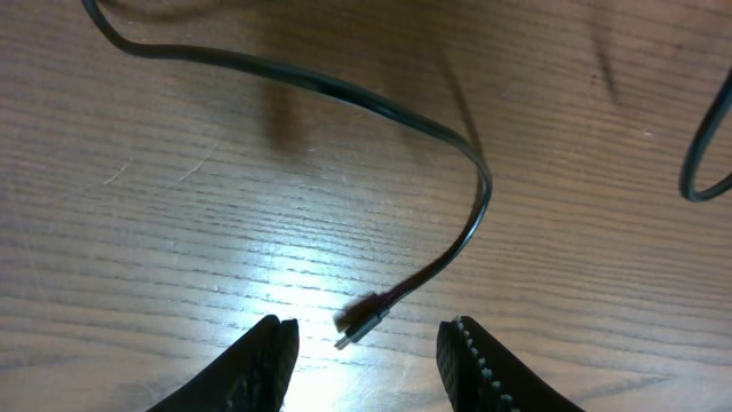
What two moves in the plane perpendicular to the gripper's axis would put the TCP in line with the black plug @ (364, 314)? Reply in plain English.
The in-plane displacement from the gripper axis to the black plug @ (364, 314) amounts to 0.1 centimetres left and 4.4 centimetres down.
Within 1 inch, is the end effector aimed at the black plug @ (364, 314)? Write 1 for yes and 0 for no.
0
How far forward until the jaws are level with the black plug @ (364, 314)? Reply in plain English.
The approach depth from the fingertips to the black plug @ (364, 314) is about 5.8 centimetres.
